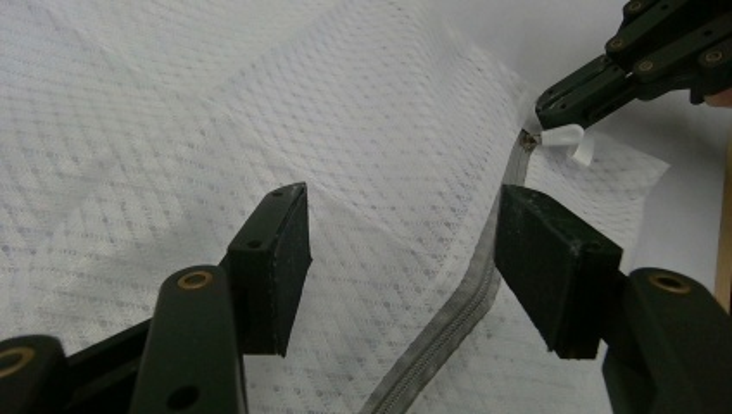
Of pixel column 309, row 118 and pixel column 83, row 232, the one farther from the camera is pixel column 309, row 118.
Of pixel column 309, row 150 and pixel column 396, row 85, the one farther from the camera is pixel column 396, row 85.
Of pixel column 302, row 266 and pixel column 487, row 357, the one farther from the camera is pixel column 487, row 357.
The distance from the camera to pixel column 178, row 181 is 6 in.
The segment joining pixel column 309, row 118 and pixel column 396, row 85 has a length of 2 in.
